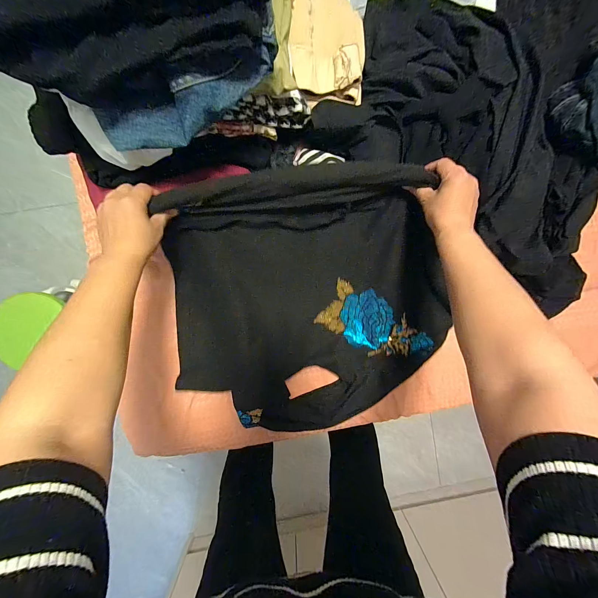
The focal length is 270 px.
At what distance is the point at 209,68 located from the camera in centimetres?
28.4

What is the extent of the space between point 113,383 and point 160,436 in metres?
0.32

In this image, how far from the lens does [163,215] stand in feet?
1.25

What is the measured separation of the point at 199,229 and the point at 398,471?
3.719 feet

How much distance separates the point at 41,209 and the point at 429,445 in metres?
1.85

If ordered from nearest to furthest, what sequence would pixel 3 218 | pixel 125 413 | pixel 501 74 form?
pixel 501 74
pixel 125 413
pixel 3 218

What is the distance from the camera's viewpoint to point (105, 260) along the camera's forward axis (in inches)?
12.57

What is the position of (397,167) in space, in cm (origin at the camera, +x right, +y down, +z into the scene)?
(15.1, -20.2, 41.0)

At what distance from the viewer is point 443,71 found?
456 millimetres

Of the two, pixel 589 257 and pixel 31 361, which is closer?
pixel 31 361

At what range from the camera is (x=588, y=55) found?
51.8cm

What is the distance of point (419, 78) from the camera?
46.6 centimetres

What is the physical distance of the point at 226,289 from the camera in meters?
0.51

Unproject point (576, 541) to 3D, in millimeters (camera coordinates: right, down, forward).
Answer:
(161, 141, 156)

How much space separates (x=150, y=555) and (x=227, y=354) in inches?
44.87

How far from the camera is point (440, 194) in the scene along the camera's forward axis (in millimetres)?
370

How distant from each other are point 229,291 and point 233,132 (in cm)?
26.3

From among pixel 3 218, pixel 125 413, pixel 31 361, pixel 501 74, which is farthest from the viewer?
pixel 3 218

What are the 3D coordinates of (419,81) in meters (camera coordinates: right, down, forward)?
(0.211, -0.380, 0.466)

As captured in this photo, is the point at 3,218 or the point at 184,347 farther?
the point at 3,218

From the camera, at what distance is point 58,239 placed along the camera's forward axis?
1.12 m

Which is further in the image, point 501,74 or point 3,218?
point 3,218
